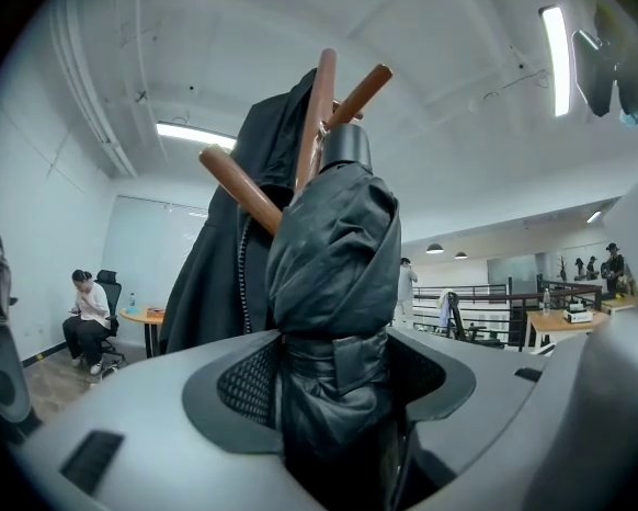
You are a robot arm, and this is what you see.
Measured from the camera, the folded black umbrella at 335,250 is 8.1 centimeters away.
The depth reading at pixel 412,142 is 238.0 centimeters.
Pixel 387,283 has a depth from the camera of 8.5 centimeters.
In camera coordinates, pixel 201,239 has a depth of 19.1 centimeters.
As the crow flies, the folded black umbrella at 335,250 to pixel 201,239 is 19.6 centimeters.
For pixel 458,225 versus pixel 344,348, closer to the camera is pixel 344,348.
